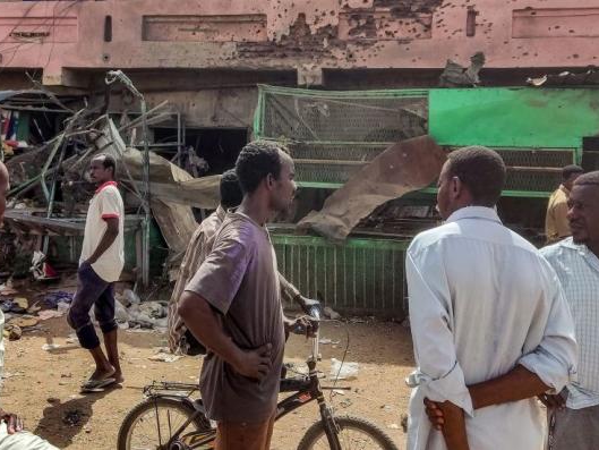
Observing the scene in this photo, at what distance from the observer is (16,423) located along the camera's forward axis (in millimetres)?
2033

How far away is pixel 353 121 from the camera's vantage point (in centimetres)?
758

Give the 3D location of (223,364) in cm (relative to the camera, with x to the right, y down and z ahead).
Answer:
(-27, 50, 227)

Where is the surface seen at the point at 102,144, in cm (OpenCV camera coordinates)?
(-275, -112, 878)

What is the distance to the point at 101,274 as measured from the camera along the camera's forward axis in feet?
15.4

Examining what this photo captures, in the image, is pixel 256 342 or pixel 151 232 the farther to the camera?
pixel 151 232

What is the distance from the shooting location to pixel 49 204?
8757 mm

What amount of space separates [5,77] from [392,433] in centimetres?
971

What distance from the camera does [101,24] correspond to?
398 inches

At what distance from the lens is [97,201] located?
15.5ft

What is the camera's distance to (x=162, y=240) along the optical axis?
29.1 ft

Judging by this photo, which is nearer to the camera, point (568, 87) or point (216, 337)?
point (216, 337)

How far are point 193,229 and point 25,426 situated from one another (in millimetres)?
4603

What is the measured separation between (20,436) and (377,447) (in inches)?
74.4

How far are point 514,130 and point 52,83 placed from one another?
7360 millimetres

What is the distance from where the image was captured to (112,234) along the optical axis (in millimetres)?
4666

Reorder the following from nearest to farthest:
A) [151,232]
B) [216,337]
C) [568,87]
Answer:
[216,337], [568,87], [151,232]

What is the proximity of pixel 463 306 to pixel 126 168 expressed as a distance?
716 cm

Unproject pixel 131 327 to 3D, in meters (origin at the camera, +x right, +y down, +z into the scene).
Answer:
(-1.91, 1.16, 7.17)

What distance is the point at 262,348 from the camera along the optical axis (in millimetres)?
2233

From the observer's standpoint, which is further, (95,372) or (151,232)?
(151,232)

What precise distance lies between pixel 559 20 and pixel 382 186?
3.98 meters

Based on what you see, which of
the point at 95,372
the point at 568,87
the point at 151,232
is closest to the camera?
the point at 95,372
